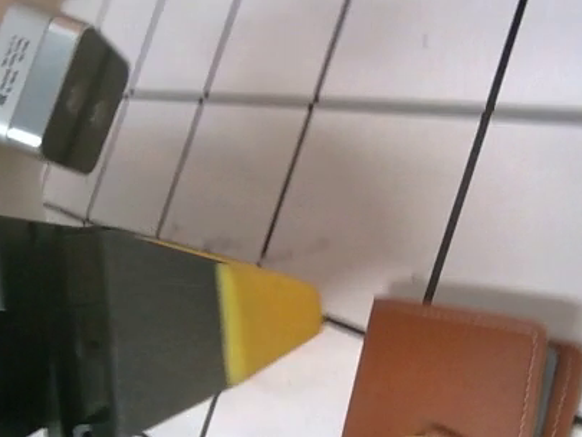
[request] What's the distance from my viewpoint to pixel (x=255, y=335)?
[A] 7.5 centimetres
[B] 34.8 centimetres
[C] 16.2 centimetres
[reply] C
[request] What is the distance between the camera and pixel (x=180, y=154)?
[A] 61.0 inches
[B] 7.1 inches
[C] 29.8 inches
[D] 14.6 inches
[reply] D
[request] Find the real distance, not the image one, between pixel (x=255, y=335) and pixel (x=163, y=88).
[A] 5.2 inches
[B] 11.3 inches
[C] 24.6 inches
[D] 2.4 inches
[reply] B
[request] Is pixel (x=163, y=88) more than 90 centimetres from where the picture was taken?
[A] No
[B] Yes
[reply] A
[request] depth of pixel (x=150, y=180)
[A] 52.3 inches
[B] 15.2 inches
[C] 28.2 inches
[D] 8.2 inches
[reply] B
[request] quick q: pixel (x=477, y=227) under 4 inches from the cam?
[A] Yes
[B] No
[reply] B
